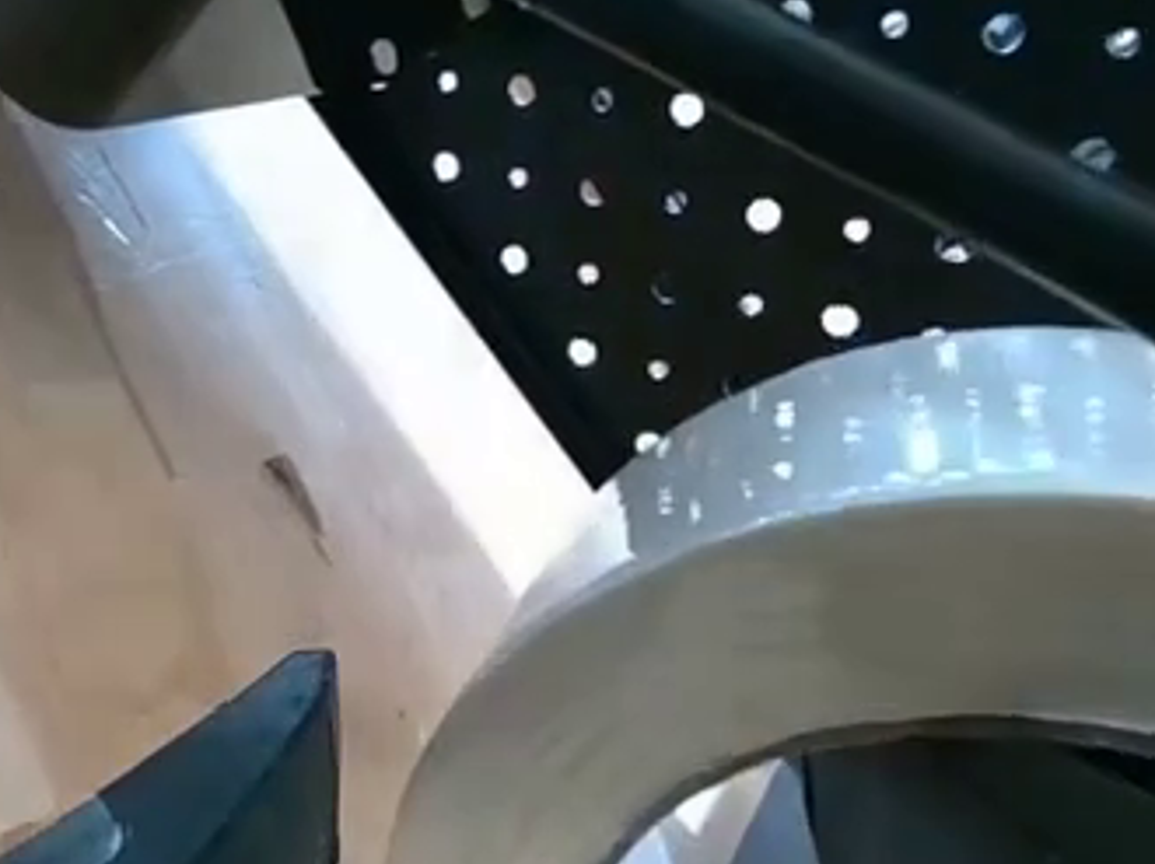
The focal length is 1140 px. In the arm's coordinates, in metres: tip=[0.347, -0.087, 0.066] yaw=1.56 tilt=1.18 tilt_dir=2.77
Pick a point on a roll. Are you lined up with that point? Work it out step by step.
Roll: pixel (978, 627)
Spot straight below the gripper: (584, 696)
Offset right in the picture: about -0.002 m
Offset up in the picture: about -0.013 m (as if seen from straight overhead; perspective puts the point's pixel above the landing spot)
Picture right, in the arm's axes = (cos(yaw), sin(yaw)) = (cos(1.56), sin(1.56)) = (0.011, 1.000)
Picture up, in the arm's axes = (-sin(yaw), cos(yaw)) = (-1.000, 0.011)
Move = offset right * picture right + offset up * picture up = -0.002 * (0.011, 1.000) + (-0.013) * (-1.000, 0.011) = (0.013, -0.002) m
Target = tip + move = (0.347, -0.087) + (0.013, -0.002) = (0.360, -0.089) m
Distance to move = sqrt(0.013^2 + (-0.002)^2) = 0.013 m
Lined up (within 0.02 m)? 0.013 < 0.02, so yes
